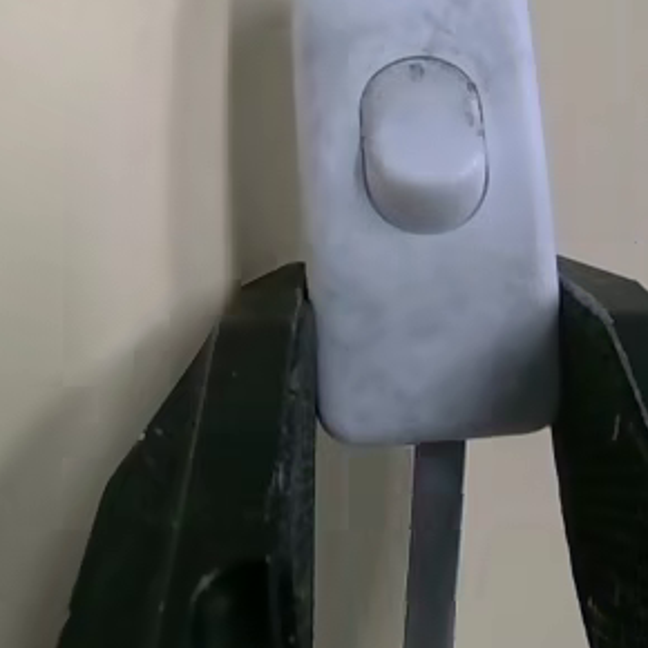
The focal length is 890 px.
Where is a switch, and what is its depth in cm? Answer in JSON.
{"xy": [421, 108], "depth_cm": 8.5}
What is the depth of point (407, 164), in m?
0.082
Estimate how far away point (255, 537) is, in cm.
6.1
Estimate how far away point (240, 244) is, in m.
0.104
